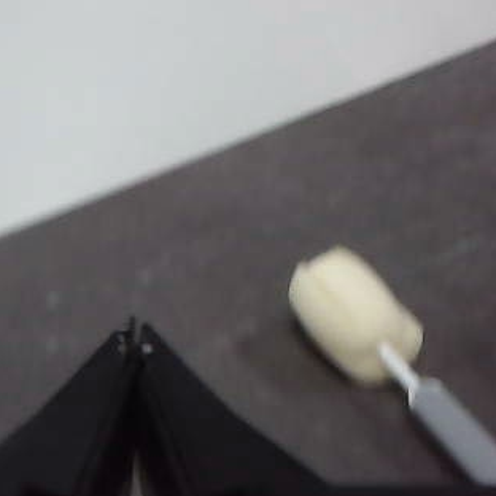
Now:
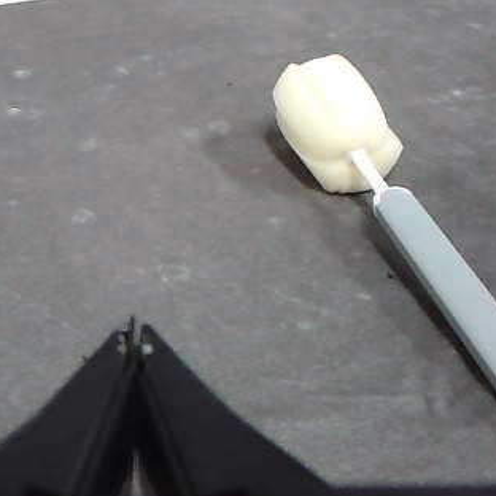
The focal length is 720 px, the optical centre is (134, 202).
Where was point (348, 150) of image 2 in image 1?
[373, 345]
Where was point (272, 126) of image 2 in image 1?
[297, 322]
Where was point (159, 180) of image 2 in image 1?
hidden
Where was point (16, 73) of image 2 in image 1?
[49, 301]
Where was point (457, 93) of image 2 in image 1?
[462, 245]
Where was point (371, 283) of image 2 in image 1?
hidden
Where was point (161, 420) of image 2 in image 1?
on the gripper
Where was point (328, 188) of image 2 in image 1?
[364, 382]
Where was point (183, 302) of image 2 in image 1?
out of view
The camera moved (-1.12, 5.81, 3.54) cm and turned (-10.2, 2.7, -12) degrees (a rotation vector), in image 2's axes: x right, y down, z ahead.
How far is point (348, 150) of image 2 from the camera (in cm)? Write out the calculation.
In image 1: (373, 345)
Lens distortion: small
With the camera's turn undone = (373, 345) rotated by (10.2, -2.7, 12) degrees = (310, 256)
Shift in y = 256 - 150 = 106 px
Pixels from centre = 256 - 202 = 54 px
Depth = (focal length * move down - pixels from centre * move ahead) / shift = (720 * 5.81 - 54 * 3.54) / 106 = (4183.2 - 191.16) / 106 = 3992.04 / 106 = 37.7 cm
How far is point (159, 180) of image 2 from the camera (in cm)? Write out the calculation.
In image 1: hidden, so can't triangulate
Depth by eye ≈ 42.1 cm
